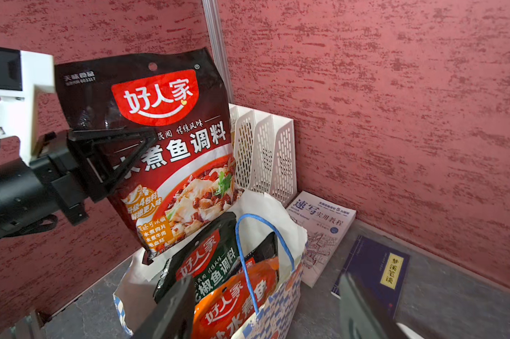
How far must I translate sideways so my jaws align with the black-red packet at <183, 180> (cm)? Tell me briefly. 10.6 centimetres to the left.
How far is the glossy orange condiment packet at <232, 316> displaced sideways from the gripper fingers (cm)? Tell me briefly. My estimate is 4.8 centimetres to the left.
How far should you strafe to line up with the dark green-and-black condiment packet at <210, 259> (cm)? Tell me briefly. Just about 10.4 centimetres to the left.
Distance of the glossy black-and-red condiment packet at <161, 108> from the gripper fingertips (cm)? Tell me briefly. 24.5 centimetres away.
Figure out if the end effector must move up or down in its own image frame to point at the glossy orange condiment packet at <232, 316>. Tell me briefly. Needs to go down.
